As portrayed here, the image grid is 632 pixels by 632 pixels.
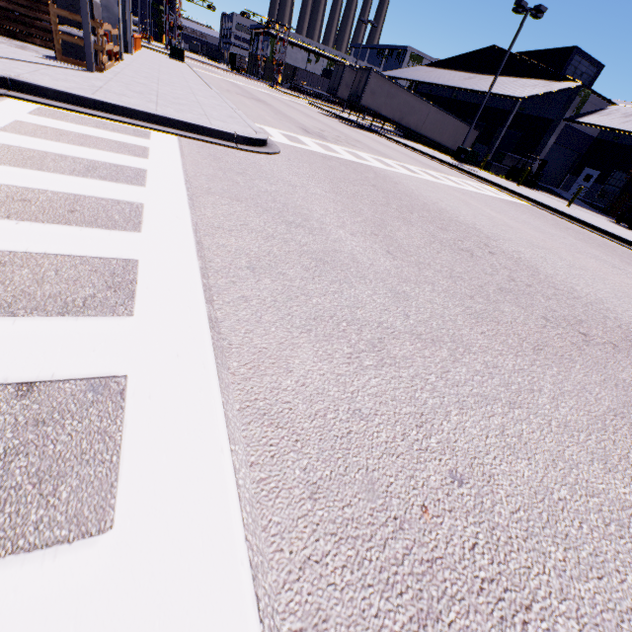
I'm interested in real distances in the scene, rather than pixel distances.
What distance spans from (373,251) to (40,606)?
4520mm

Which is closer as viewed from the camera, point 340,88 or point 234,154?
point 234,154

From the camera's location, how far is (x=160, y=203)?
3984mm

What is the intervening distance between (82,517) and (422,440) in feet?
6.10

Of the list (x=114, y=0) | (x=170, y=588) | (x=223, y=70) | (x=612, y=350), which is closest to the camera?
(x=170, y=588)

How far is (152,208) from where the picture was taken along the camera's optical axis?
3.81 m

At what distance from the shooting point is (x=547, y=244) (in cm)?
907

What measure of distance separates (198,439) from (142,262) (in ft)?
6.22

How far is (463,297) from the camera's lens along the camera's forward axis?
4.26 meters

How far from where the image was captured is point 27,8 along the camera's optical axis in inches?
465

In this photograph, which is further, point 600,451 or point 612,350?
point 612,350

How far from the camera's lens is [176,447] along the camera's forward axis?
1.63m

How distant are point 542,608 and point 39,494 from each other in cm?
234

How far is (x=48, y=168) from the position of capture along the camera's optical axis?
3.92 m

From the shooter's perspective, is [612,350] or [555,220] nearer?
[612,350]

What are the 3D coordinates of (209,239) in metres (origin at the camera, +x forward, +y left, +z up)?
(3.58, 1.20, 0.87)

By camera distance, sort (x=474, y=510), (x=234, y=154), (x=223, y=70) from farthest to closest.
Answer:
1. (x=223, y=70)
2. (x=234, y=154)
3. (x=474, y=510)

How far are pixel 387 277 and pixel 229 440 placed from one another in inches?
117

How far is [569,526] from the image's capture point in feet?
6.23

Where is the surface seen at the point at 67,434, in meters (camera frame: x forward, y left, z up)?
(1.54, 1.21, -0.58)

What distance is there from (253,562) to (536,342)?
387cm

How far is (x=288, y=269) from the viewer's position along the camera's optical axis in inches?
139

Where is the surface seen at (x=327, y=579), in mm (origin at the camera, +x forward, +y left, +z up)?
(1366, -49, -1138)
